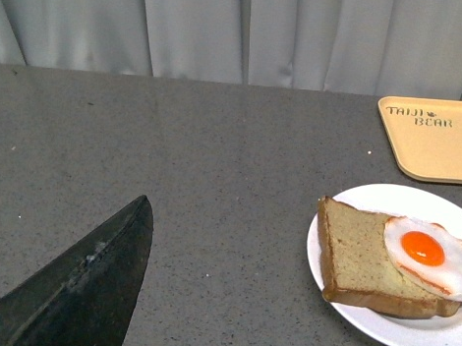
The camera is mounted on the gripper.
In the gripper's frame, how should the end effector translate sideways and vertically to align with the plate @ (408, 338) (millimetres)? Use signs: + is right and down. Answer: [98, 236]
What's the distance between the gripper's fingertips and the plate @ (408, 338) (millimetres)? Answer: 281
